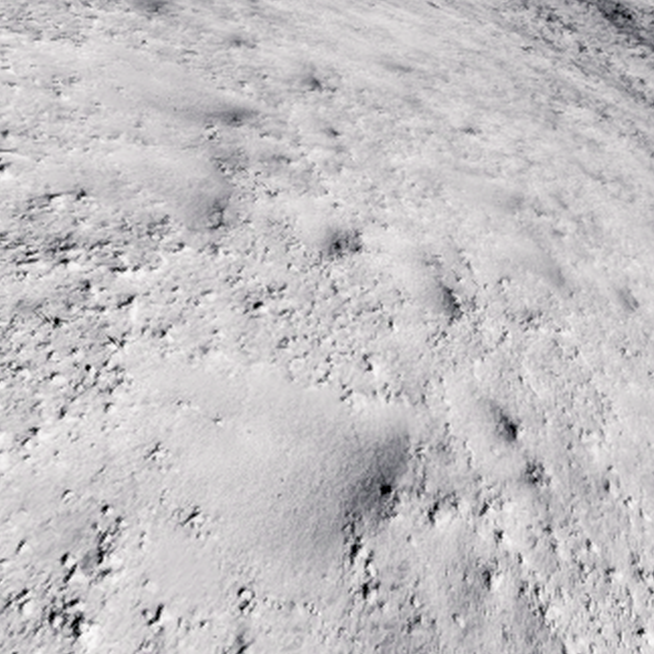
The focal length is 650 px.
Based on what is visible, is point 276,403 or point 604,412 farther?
point 604,412

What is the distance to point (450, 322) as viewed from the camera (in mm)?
5465

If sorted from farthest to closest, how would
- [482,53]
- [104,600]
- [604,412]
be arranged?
[482,53], [604,412], [104,600]

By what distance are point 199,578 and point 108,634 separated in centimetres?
42

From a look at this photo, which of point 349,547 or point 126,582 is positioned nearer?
point 126,582

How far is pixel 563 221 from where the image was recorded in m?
8.88

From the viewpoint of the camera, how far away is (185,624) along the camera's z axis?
9.39ft

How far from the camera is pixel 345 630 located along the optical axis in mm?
3144

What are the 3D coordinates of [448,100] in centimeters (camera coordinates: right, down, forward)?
(217, -407, 1096)

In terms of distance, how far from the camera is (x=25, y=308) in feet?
11.7

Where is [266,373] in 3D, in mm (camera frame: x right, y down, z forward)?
(-355, 252, 4049)

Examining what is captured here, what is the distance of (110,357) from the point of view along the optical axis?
11.8ft

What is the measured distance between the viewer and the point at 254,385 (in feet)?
12.9

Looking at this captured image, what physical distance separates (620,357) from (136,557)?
520cm

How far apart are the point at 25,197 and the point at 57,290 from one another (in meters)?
0.84

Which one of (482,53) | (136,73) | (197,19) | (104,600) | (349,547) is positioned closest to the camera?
(104,600)

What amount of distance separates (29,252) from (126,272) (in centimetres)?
55

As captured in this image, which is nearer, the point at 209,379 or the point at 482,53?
the point at 209,379

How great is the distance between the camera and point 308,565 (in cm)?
329

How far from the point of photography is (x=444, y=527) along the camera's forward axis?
3.83 m

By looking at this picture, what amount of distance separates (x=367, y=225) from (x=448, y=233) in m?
1.17

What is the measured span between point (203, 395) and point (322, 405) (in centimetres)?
75

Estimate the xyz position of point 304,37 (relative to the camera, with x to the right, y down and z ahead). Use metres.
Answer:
(-0.35, -4.56, 9.64)
